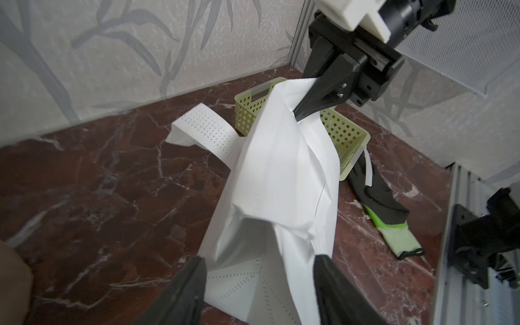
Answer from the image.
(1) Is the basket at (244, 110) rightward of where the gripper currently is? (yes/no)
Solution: No
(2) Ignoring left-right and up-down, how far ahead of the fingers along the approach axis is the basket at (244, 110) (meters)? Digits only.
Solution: 0.366
